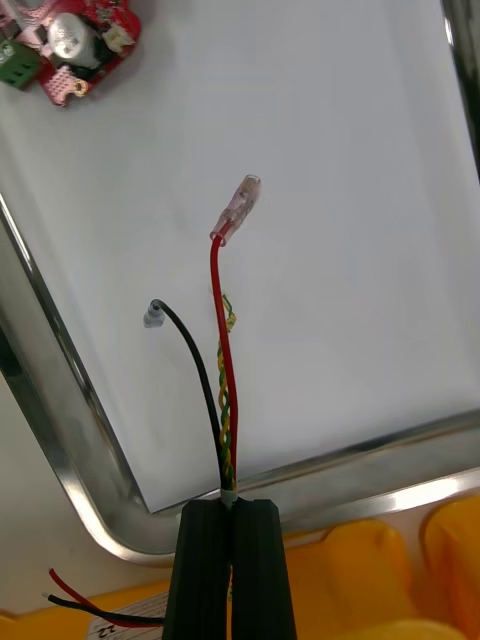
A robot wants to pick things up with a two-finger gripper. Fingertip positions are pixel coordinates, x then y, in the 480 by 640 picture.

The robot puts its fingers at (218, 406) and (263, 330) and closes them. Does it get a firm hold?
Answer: Yes

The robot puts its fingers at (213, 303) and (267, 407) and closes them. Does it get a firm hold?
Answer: Yes

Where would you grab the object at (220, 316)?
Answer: [[165, 364], [294, 344]]

